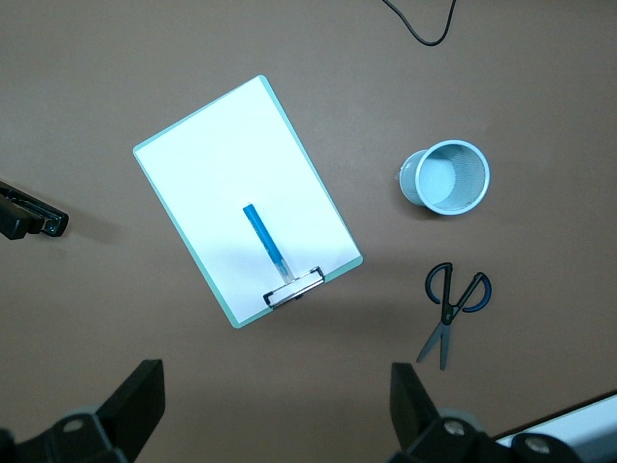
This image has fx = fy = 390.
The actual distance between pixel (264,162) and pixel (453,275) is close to 32.3 cm.
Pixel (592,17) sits 53.4 cm from the camera.
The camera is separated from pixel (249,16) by 54.4 cm.
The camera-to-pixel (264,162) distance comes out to 56.1 cm.
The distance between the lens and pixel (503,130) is 55.1 cm.
